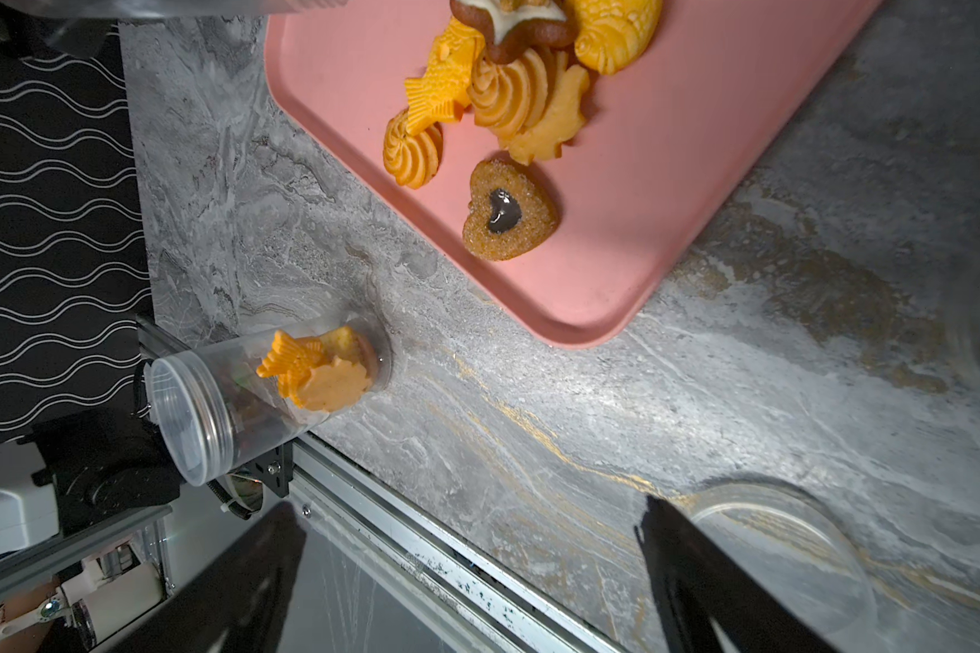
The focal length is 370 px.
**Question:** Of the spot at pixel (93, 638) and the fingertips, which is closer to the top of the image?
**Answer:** The fingertips.

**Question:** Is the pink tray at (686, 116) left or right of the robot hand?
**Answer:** Right.

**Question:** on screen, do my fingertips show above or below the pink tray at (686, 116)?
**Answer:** Below.

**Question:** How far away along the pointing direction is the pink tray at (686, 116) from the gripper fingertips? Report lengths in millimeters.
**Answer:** 103 mm.

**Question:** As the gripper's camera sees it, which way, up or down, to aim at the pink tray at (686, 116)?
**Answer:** Up.

